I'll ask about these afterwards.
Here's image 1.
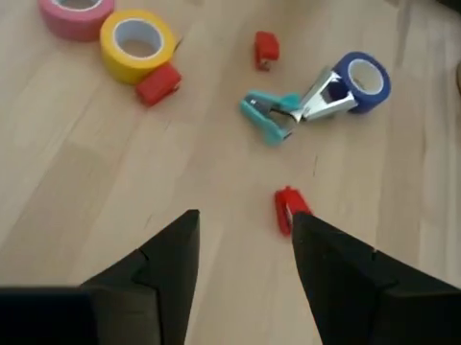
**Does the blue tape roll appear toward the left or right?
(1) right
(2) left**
1

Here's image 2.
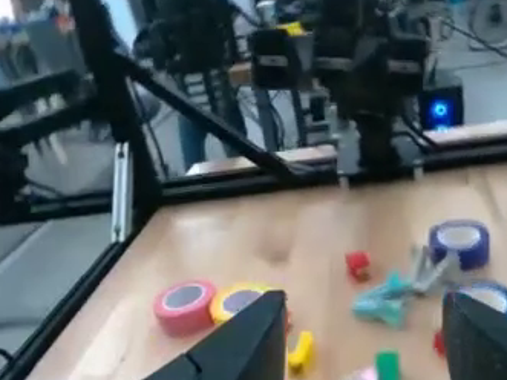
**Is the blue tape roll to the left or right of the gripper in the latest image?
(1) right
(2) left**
1

